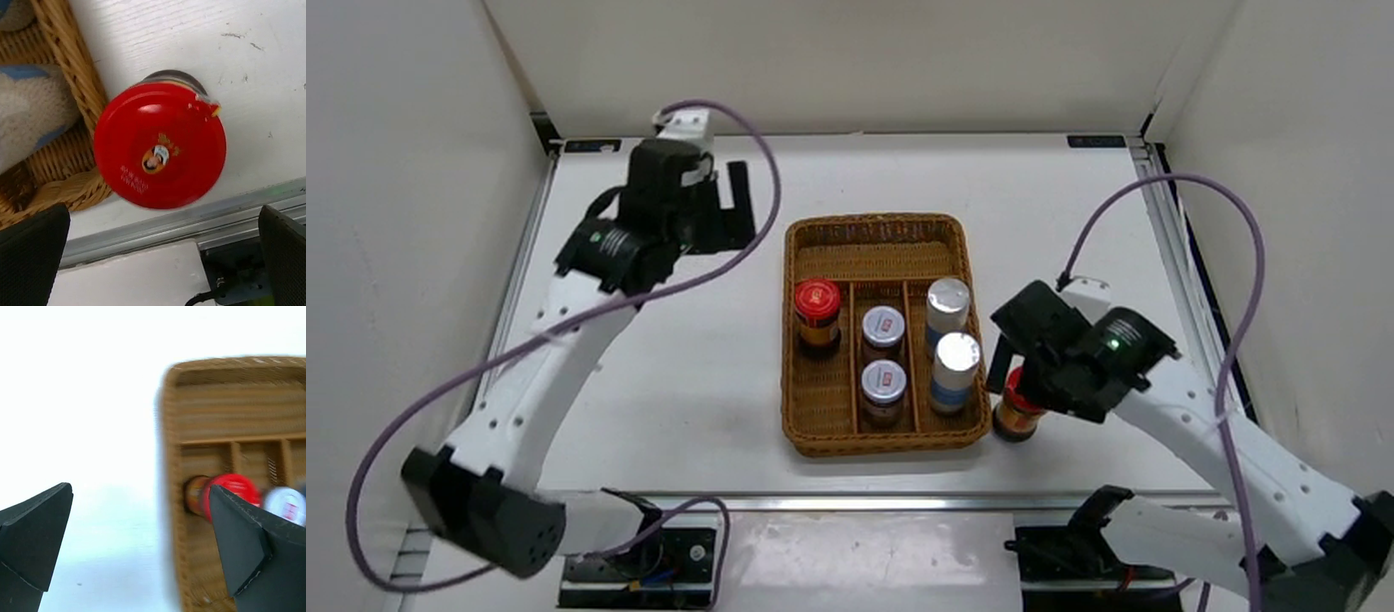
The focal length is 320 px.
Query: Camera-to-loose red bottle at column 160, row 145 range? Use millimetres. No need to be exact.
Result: ~153 mm.
